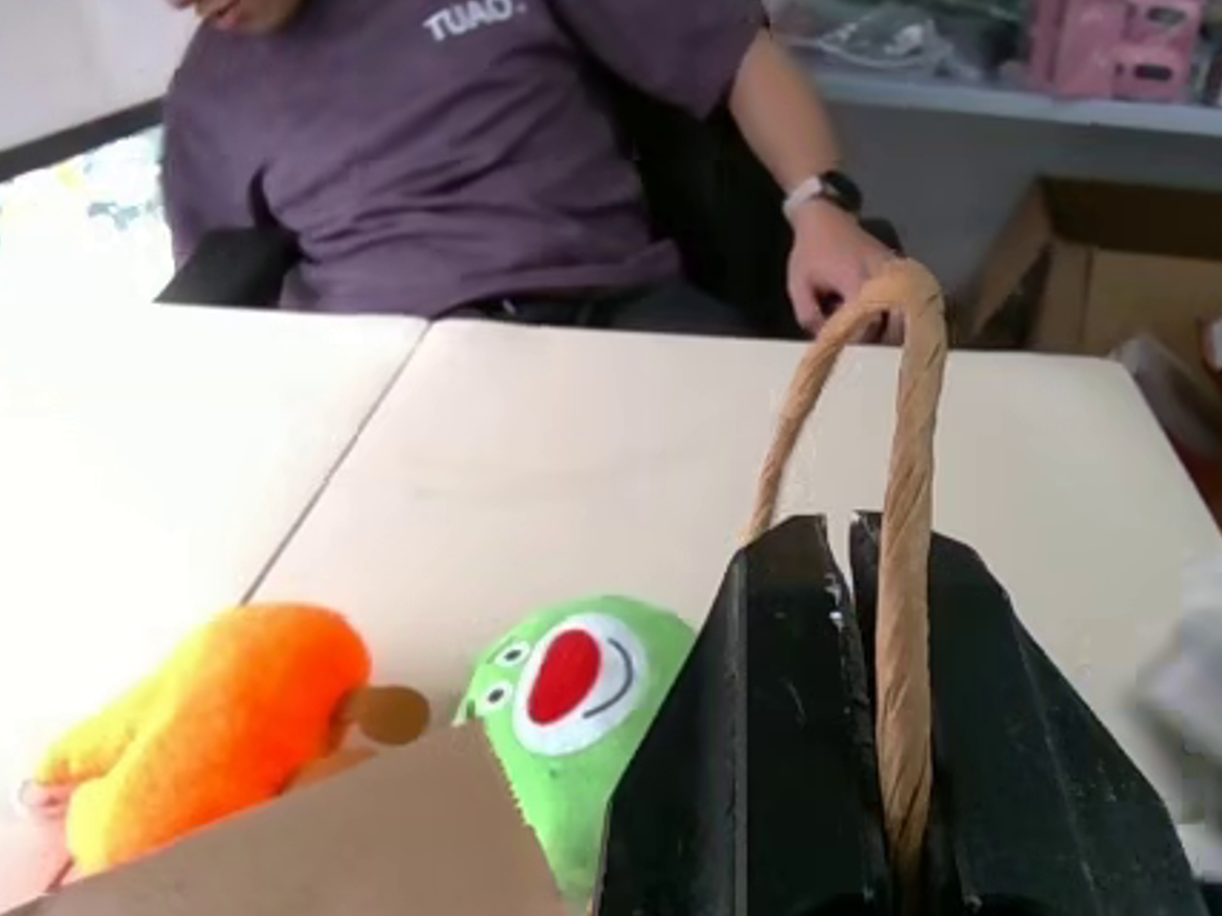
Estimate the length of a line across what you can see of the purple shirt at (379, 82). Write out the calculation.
Actual size ≈ 46.1 cm
Endpoints: (178, 76), (725, 94)
Apparent size = √((725 − 178)² + (94 − 76)²) = 547 px
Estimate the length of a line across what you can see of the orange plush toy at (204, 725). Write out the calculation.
Actual size ≈ 10.1 cm
Endpoints: (49, 795), (368, 653)
Apparent size = √((368 − 49)² + (795 − 653)²) = 349 px
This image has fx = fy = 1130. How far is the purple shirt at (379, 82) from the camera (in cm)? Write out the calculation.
Distance = focal length × actual size ÷ apparent size = 1130 × 46.1 ÷ 547 = 95.2 cm
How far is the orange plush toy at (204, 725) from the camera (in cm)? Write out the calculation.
Distance = focal length × actual size ÷ apparent size = 1130 × 10.1 ÷ 349 = 32.7 cm
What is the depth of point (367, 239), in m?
0.968
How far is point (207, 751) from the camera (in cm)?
29.9
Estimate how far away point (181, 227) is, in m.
1.006
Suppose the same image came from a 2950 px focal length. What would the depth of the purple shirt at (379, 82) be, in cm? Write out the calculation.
Distance = focal length × actual size ÷ apparent size = 2950 × 46.1 ÷ 547 = 248.6 cm
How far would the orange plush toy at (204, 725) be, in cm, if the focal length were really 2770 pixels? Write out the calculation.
Distance = focal length × actual size ÷ apparent size = 2770 × 10.1 ÷ 349 = 80.2 cm
